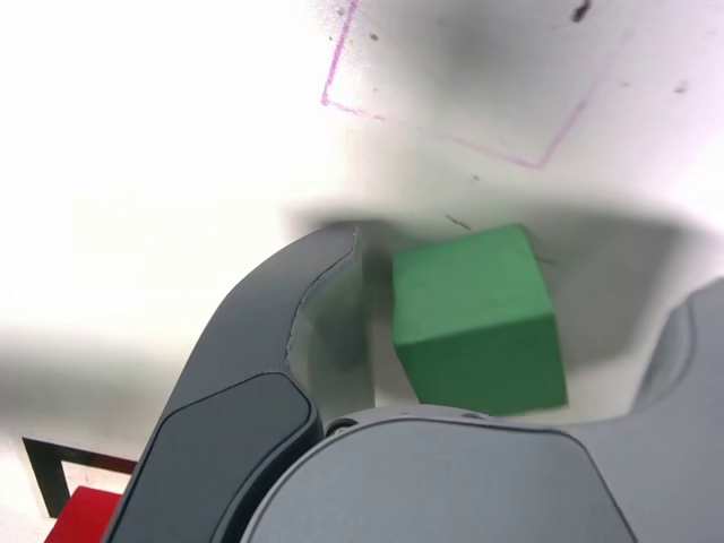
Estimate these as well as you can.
> What's the extra depth of the spot at (112, 356) beyond the spot at (639, 246) (m)? Roughly is fine.
~0.05m.
> Give the depth of the spot at (114, 474) relative to the camera. Use m. Roughly is fine.
~0.25m.
> I need to know which of the spot at (527, 298) and the spot at (583, 329) is farther from the camera.
The spot at (583, 329).
> From where the camera stands, is the spot at (44, 411) or the spot at (646, 136) closer?
The spot at (646, 136).
> What is the distance between the spot at (527, 298) and the spot at (44, 411), measured point to point (m)? Roughly is fine.
~0.24m.
